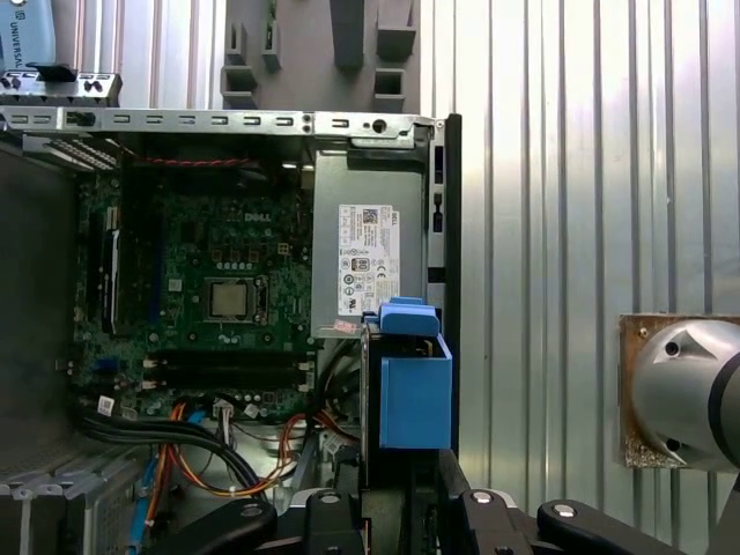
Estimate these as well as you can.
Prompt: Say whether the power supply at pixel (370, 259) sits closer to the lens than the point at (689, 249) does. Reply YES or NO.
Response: YES

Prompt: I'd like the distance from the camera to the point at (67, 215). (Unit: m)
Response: I'd estimate 0.443 m.

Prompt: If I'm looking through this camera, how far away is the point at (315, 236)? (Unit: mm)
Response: 320 mm.

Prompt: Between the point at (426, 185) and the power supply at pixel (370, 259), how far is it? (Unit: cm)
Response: Roughly 6.5 cm in a straight line.

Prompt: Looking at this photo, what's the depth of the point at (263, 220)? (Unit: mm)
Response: It's roughly 460 mm from the lens.

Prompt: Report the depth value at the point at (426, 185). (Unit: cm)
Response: Maybe 32.0 cm.

